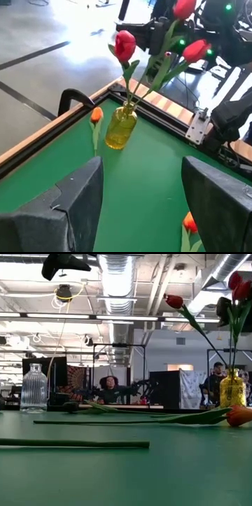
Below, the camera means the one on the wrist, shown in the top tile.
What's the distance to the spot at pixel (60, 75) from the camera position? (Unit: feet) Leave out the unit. 7.5
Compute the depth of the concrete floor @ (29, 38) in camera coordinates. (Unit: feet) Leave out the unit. 8.6
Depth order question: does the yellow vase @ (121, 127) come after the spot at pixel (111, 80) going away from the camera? No.
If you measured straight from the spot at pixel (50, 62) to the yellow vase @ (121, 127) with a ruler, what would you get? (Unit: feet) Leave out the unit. 6.9
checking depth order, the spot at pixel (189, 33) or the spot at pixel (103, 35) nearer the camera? spot at pixel (189, 33)
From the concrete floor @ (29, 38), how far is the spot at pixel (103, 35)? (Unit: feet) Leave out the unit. 3.7
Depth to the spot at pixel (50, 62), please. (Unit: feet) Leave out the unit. 7.9
